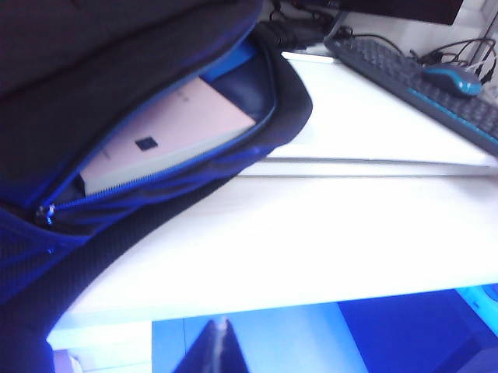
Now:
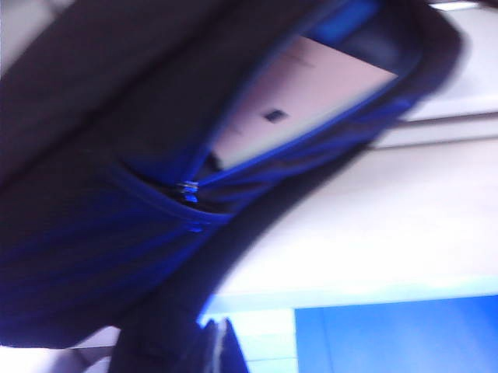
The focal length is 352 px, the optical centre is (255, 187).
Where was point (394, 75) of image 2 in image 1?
[253, 123]
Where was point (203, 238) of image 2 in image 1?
[58, 259]
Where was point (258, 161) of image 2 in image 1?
[123, 189]
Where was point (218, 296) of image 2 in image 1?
[69, 314]
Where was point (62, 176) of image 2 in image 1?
out of view
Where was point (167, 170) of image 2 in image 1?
[24, 193]
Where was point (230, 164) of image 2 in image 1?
[94, 189]
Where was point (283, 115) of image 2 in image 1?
[154, 144]
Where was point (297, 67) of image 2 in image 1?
[174, 98]
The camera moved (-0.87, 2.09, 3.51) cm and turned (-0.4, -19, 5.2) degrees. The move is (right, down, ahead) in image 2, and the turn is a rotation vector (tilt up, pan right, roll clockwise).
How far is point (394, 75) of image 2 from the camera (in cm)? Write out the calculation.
Match in image 1: (253, 123)
Lens distortion: small
With the camera's turn undone = (253, 123) rotated by (0.4, 19, -5.2) degrees = (367, 112)
Parallax in y = 112 − 75 = 37 px
Pixels from centre = 112 − 187 = -75 px
Depth = (focal length × move down − pixels from centre × move ahead) / parallax = (352 × 2.09 − (-75) × 3.51) / 37 = (735.68 − (-263.25)) / 37 = 998.93 / 37 = 27.0 cm
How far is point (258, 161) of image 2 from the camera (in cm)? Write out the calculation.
Match in image 1: (123, 189)
Lens distortion: small
With the camera's turn undone = (123, 189) rotated by (0.4, 19, -5.2) degrees = (246, 193)
Parallax in y = 193 − 161 = 32 px
Pixels from centre = 193 − 187 = 6 px
Depth = (focal length × move down − pixels from centre × move ahead) / parallax = (352 × 2.09 − 6 × 3.51) / 32 = (735.68 − 21.06) / 32 = 714.62 / 32 = 22.3 cm
